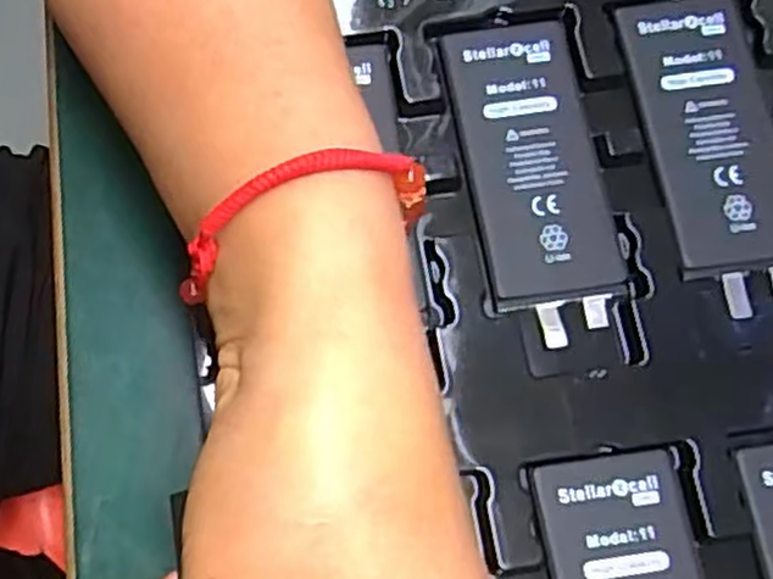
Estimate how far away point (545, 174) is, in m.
0.280
